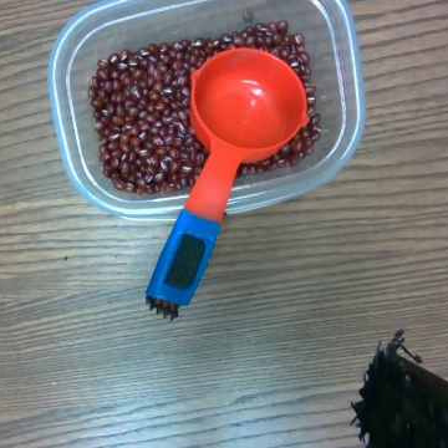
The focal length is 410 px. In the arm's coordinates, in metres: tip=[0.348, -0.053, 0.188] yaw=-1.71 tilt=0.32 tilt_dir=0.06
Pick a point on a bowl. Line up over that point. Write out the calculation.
Bowl: at (122, 24)
Spot straight below the gripper: (188, 267)
Error right in the picture ~ -0.038 m
Error up in the picture ~ 0.126 m
Picture right, in the arm's axes = (cos(yaw), sin(yaw)) = (cos(-1.71), sin(-1.71)) = (-0.139, -0.990)
Picture up, in the arm's axes = (-sin(yaw), cos(yaw)) = (0.990, -0.139)
Move = error right * picture right + error up * picture up = -0.038 * (-0.139, -0.990) + 0.126 * (0.990, -0.139) = (0.130, 0.020) m
Target = tip + move = (0.348, -0.053) + (0.130, 0.020) = (0.478, -0.033) m
Distance to move = sqrt(0.130**2 + 0.020**2) = 0.132 m
Lined up already (within 0.02 m)? 0.132 >= 0.02, so no
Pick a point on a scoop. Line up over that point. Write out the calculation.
Scoop: at (247, 93)
Spot straight below the gripper: (188, 267)
Error right in the picture ~ 0.032 m
Error up in the picture ~ 0.093 m
Picture right, in the arm's axes = (cos(yaw), sin(yaw)) = (cos(-1.71), sin(-1.71)) = (-0.139, -0.990)
Picture up, in the arm's axes = (-sin(yaw), cos(yaw)) = (0.990, -0.139)
Move = error right * picture right + error up * picture up = 0.032 * (-0.139, -0.990) + 0.093 * (0.990, -0.139) = (0.088, -0.045) m
Target = tip + move = (0.348, -0.053) + (0.088, -0.045) = (0.436, -0.098) m
Distance to move = sqrt(0.088**2 + (-0.045)**2) = 0.099 m
Lined up already (within 0.02 m)? 0.099 >= 0.02, so no
